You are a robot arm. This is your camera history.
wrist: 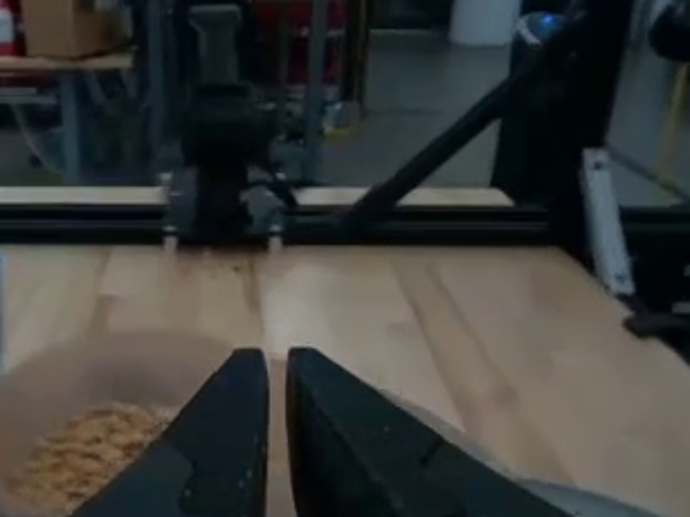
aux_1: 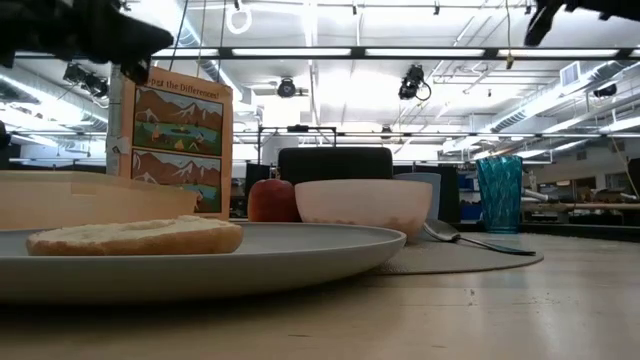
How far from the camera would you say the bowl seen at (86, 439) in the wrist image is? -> That's 402 millimeters.
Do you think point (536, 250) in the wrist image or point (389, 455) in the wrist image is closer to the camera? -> Point (389, 455) in the wrist image is nearer the lens.
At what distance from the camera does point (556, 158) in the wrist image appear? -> Looks like 795 millimeters.
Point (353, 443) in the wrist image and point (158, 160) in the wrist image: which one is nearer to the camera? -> Point (353, 443) in the wrist image is closest.
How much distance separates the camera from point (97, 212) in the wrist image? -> The depth is 777 millimeters.
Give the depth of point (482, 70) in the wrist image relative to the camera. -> 5849 millimeters from the camera.
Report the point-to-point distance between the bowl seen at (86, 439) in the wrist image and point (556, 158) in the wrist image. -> They're about 573 millimeters apart.
